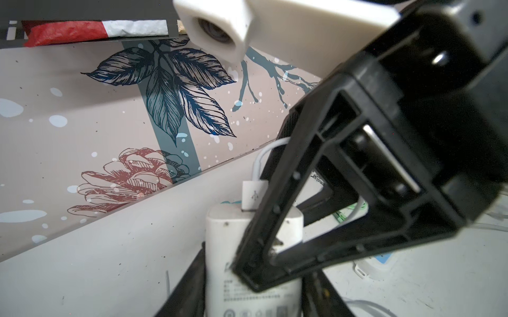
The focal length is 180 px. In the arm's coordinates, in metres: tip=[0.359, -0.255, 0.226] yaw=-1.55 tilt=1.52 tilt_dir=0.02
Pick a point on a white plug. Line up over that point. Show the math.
White plug: at (253, 194)
Spot straight below the gripper: (253, 255)
Offset right in the image ≈ 0.002 m
Offset up in the image ≈ 0.008 m
Image right, in the arm's axes = (cos(yaw), sin(yaw)) = (cos(-1.55), sin(-1.55)) = (0.021, -1.000)
Image up, in the arm's axes = (-sin(yaw), cos(yaw)) = (1.000, 0.021)
Move = offset right × image right + offset up × image up = 0.002 × (0.021, -1.000) + 0.008 × (1.000, 0.021) = (0.008, -0.002) m
Target = tip + move = (0.359, -0.255) + (0.008, -0.002) = (0.367, -0.257) m
Length of the move = √(0.008² + (-0.002)²) = 0.008 m
Lined up to begin with (within 0.02 m)? 0.008 < 0.02, so yes
